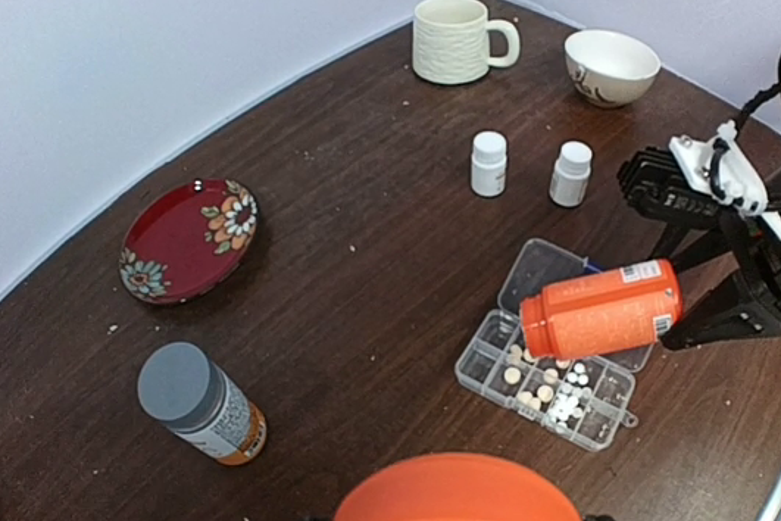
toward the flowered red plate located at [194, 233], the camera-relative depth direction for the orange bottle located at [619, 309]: farther
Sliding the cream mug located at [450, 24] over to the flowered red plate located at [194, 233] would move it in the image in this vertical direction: down.
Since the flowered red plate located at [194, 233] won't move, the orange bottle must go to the left in the image to meet it.
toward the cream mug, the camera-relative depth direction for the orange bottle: farther
